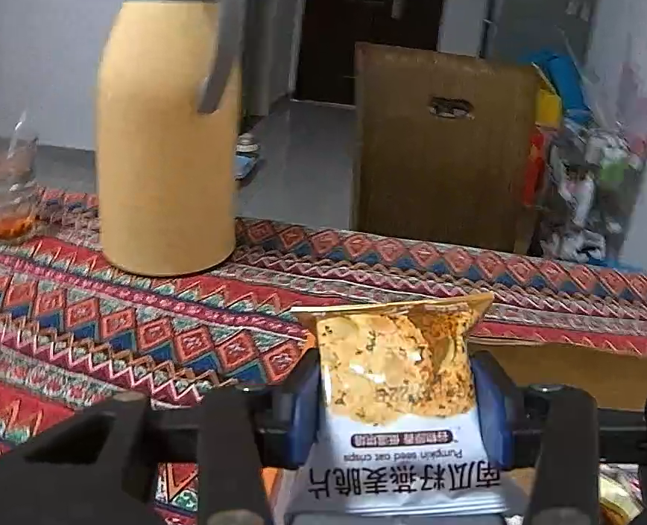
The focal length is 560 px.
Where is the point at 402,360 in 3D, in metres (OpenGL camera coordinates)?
(0.018, -0.023, -0.126)

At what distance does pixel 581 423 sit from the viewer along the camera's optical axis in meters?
0.085

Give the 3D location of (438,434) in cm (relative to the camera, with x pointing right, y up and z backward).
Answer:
(2.5, -3.9, -11.8)

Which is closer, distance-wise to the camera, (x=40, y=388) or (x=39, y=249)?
(x=40, y=388)

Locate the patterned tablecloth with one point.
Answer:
[37,317]

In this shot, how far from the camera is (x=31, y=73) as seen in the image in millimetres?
2635

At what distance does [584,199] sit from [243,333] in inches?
70.68

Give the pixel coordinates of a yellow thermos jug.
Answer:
[168, 108]

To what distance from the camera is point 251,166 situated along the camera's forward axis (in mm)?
2843

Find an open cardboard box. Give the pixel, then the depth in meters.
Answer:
(619,369), 0.340 meters

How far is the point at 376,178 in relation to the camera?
107.4cm

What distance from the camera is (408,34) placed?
430.0 cm

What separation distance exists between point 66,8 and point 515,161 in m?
2.465

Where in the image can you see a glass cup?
(4, 190)

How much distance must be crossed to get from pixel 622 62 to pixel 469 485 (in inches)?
96.69

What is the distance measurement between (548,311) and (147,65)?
42.5 cm

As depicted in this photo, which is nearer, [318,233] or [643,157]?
[318,233]

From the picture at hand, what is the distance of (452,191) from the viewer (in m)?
1.093

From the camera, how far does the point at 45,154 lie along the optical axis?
279.8 cm

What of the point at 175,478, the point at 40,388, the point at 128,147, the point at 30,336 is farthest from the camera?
the point at 128,147

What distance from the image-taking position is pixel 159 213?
479 mm
